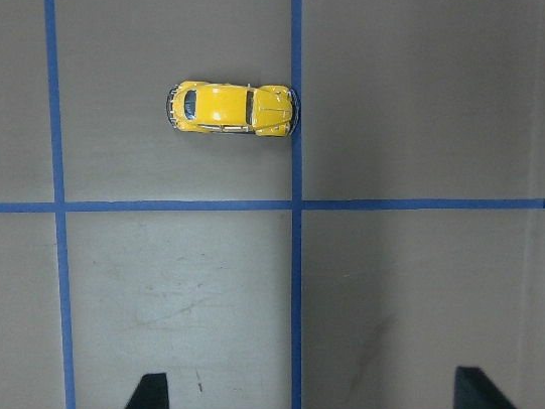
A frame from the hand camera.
Q1. Quick one: depth of the surface at <395, 286> (mm)?
A1. 486mm

Q2. How far away does the surface at <418, 145> sit from the point where this was shot (mm)?
A2. 473mm

Q3. I want to know how far the surface at <395, 23> is from the surface at <418, 145>. Answer in mm.
A3. 122mm

Q4. If you stretched a string from the surface at <98, 187> straight to the surface at <395, 286>, how long would it be (mm)?
A4. 324mm

